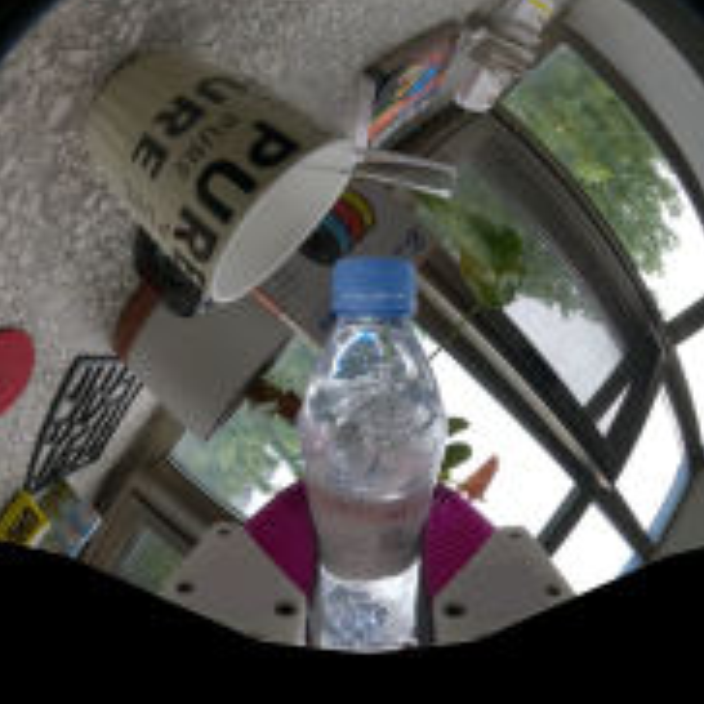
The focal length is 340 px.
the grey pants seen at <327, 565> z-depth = no grey pants in view
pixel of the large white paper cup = <210, 160>
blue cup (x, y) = not in the image
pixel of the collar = collar not visible
